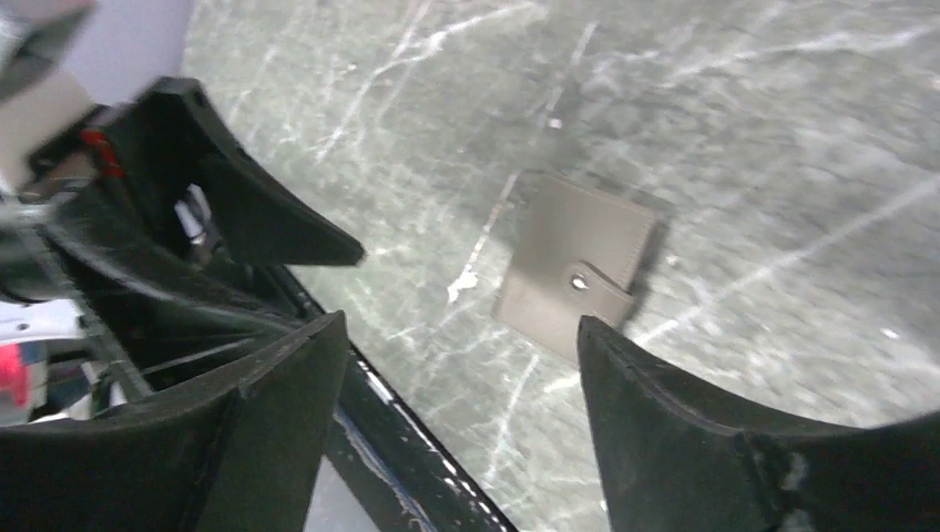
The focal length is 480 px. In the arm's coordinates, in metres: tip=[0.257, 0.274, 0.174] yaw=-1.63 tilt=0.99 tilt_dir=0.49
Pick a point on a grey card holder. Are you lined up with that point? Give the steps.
Grey card holder: at (585, 227)
Spot straight below the gripper: (646, 279)
Offset right in the image ≈ -0.029 m
Offset up in the image ≈ 0.030 m
Image right, in the arm's axes = (cos(yaw), sin(yaw)) = (cos(-1.63), sin(-1.63)) = (-0.059, -0.998)
Image up, in the arm's axes = (-sin(yaw), cos(yaw)) = (0.998, -0.059)
Move = offset right × image right + offset up × image up = -0.029 × (-0.059, -0.998) + 0.030 × (0.998, -0.059) = (0.032, 0.027) m
Goal = tip + move = (0.257, 0.274) + (0.032, 0.027) = (0.289, 0.301) m
Distance to move = √(0.032² + 0.027²) = 0.042 m
Lined up (within 0.02 m)? 0.042 ≥ 0.02, so no
